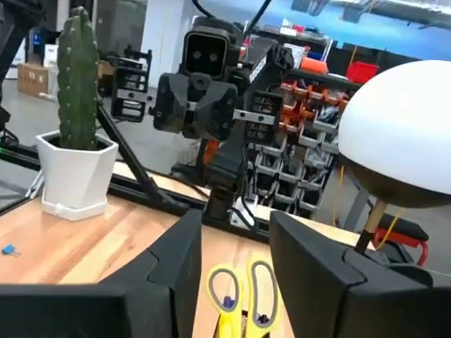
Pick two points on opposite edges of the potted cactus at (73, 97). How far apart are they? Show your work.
Real span: about 34.9 cm
Edge pixels: (67, 19), (83, 218)
Span in the image = sqrt((83 - 67)^2 + (218 - 19)^2) = 200 px
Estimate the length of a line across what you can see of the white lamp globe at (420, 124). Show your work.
Real span: about 18.6 cm
Edge pixels: (420, 61), (420, 207)
Span in the image = 207 - 61 = 146 px
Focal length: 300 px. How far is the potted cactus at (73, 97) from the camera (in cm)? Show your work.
Distance = focal length * real span / span in the image = 300 * 34.9 / 200 = 52.4 cm
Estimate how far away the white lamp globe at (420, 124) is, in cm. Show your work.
Distance = focal length * real span / span in the image = 300 * 18.6 / 146 = 38.2 cm
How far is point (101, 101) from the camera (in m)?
0.635
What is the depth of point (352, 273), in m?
0.061
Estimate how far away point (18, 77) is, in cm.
429.4
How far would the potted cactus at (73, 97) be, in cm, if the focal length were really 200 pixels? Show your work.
Distance = focal length * real span / span in the image = 200 * 34.9 / 200 = 34.9 cm
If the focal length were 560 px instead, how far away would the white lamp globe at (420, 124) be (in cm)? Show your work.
Distance = focal length * real span / span in the image = 560 * 18.6 / 146 = 71.3 cm
